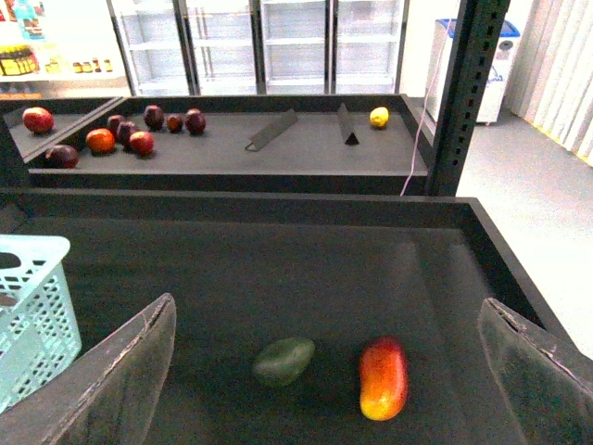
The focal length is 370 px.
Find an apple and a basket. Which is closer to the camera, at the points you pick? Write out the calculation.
Apple: pixel (38, 120), depth ≈ 144.2 cm
Basket: pixel (40, 337), depth ≈ 49.6 cm
Compare the depths: 49.6 < 144.2
Closer: basket
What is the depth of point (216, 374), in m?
0.524
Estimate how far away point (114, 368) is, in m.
0.071
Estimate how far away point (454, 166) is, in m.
0.795
